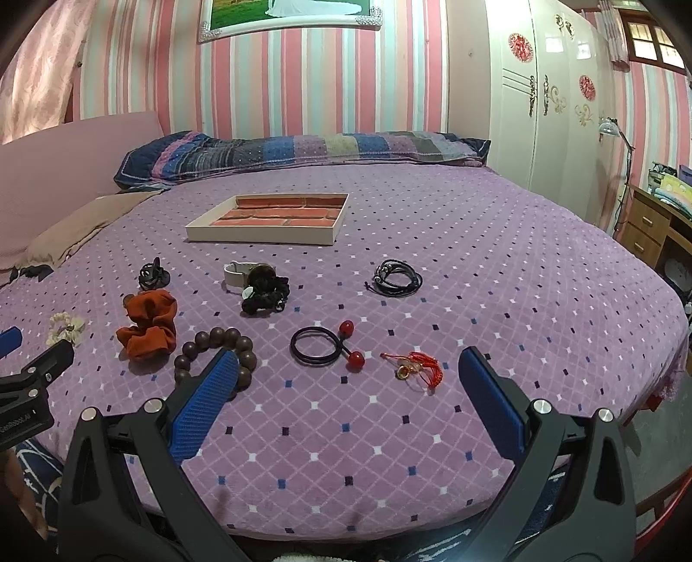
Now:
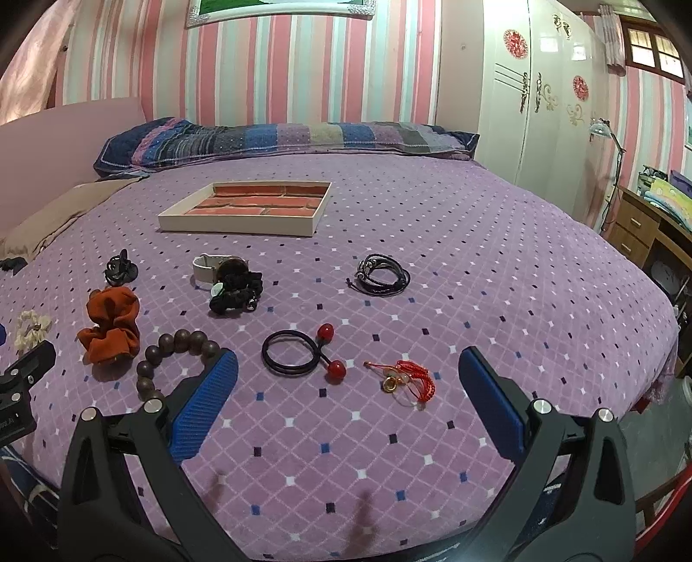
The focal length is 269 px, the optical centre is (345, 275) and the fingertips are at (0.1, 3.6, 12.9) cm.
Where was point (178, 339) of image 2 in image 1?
[214, 335]
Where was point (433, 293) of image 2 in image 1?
[443, 294]
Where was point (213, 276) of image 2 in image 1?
[243, 281]
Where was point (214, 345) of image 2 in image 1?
[248, 340]
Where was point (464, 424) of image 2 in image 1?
[469, 409]
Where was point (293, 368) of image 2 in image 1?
[318, 358]
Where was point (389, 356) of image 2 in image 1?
[403, 348]
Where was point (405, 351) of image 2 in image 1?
[417, 344]
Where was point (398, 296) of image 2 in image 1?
[411, 297]
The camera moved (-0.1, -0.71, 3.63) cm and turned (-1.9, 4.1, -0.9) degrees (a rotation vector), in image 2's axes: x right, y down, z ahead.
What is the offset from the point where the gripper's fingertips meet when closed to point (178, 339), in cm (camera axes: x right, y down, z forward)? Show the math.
Match in image 1: (214, 335)
Lens distortion: too large to triangulate
Depth by eye ≈ 22.3 cm
Right of the camera ≈ -16.5 cm
Down from the camera ≈ 6.3 cm
From the fingertips = (right, down, depth) - fingertips = (-16.5, 6.3, 22.3) - (0.1, 3.6, 12.9) = (-16.6, 2.7, 9.4) cm
Between the fingers? no
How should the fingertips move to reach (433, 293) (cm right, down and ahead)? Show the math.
Match in image 1: (443, 294)
Lens distortion: too large to triangulate
Depth by eye ≈ 31.8 cm
Right of the camera ≈ 10.8 cm
Down from the camera ≈ 2.3 cm
From the fingertips = (right, down, depth) - fingertips = (10.8, 2.3, 31.8) - (0.1, 3.6, 12.9) = (10.7, -1.3, 18.9) cm
Between the fingers? no
